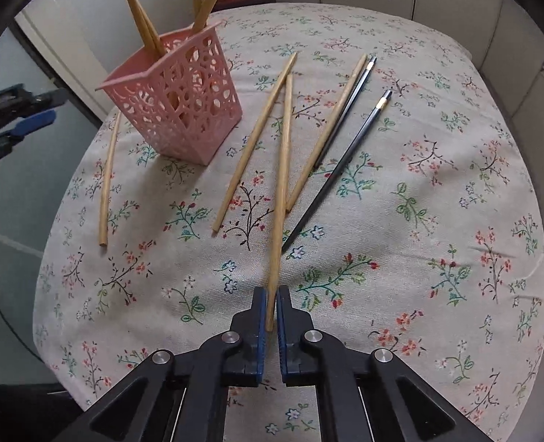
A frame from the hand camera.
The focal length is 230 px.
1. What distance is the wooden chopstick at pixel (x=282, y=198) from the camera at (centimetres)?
I'd estimate 15.6 centimetres.
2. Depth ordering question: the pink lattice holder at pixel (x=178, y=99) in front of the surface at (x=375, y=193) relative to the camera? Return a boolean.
True
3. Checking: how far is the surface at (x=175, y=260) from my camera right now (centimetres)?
15.3 centimetres, roughly.
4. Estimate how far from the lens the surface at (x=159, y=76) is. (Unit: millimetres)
Depth: 100 millimetres.
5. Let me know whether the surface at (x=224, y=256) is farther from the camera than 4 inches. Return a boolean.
True
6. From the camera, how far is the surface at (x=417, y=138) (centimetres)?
I'd estimate 16.1 centimetres.
